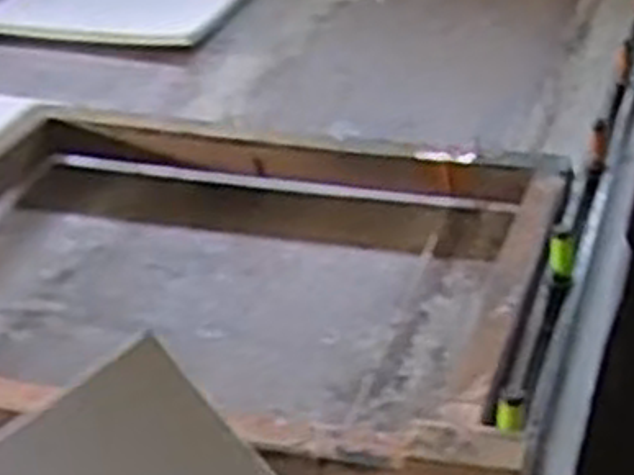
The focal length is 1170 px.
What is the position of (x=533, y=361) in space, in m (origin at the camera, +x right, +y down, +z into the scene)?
(0.142, 0.082, 0.759)

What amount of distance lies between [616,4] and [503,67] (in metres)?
0.26

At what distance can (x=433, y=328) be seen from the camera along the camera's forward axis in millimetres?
855

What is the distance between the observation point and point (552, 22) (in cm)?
136.8

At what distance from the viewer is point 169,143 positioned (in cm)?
106.4

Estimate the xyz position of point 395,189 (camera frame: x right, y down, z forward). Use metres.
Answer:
(0.068, -0.042, 1.007)

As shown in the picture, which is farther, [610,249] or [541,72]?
[541,72]

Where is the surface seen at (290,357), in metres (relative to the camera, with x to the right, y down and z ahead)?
(-0.017, 0.086, 0.849)

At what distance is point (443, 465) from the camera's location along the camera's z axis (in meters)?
0.65

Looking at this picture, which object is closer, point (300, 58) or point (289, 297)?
point (289, 297)

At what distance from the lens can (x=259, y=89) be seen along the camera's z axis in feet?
4.04

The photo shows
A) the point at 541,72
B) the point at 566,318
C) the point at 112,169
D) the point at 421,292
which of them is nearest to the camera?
the point at 566,318

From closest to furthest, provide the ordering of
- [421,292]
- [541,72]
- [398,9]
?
1. [421,292]
2. [541,72]
3. [398,9]

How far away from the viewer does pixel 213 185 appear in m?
1.06

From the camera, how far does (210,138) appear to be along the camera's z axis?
1.05 metres

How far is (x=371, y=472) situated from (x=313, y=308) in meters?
0.24

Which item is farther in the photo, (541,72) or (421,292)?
(541,72)

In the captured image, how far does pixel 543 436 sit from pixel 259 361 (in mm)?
227

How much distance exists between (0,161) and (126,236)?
0.425 ft

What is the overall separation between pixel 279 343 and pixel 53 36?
0.68m

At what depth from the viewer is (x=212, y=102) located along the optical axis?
1.21 metres

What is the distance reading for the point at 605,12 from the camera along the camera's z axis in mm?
1380

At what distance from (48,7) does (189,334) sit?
708 mm
